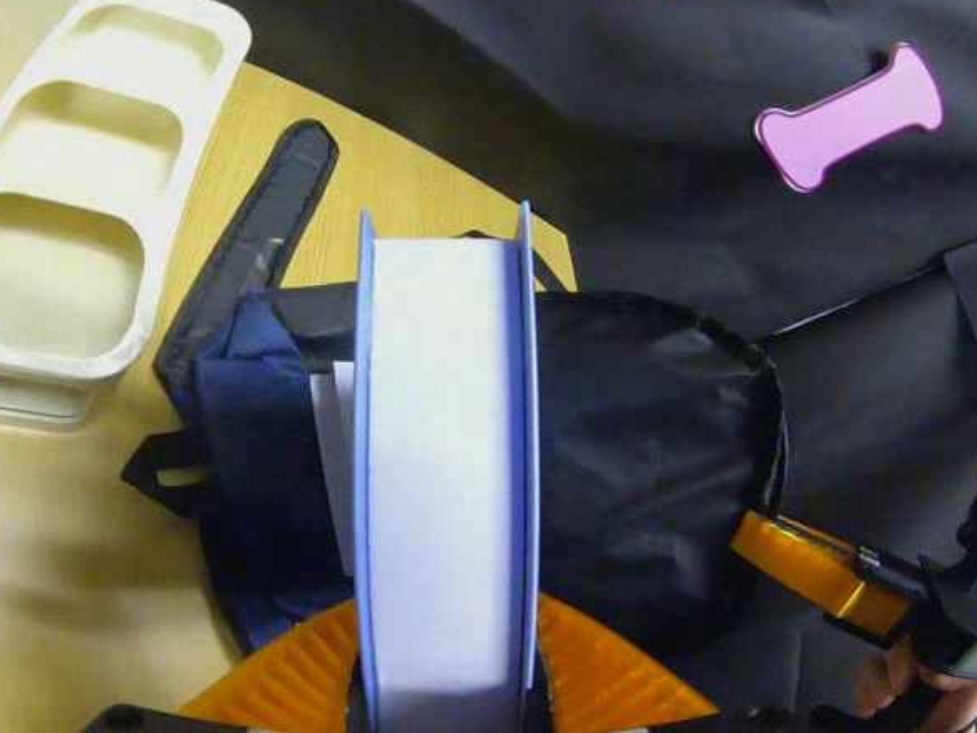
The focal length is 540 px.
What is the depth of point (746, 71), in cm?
43.3
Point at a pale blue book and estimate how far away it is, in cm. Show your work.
Position in the image: (444, 505)
Edge pixels: (351, 529), (540, 524)
Span in the image = sqrt((540 - 351)^2 + (529 - 524)^2) = 189 px
Actual span ≈ 3.8 cm
Depth = focal length * actual span / span in the image = 540 * 3.8 / 189 = 10.9 cm
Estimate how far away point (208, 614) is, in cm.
29.6
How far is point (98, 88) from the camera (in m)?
0.169
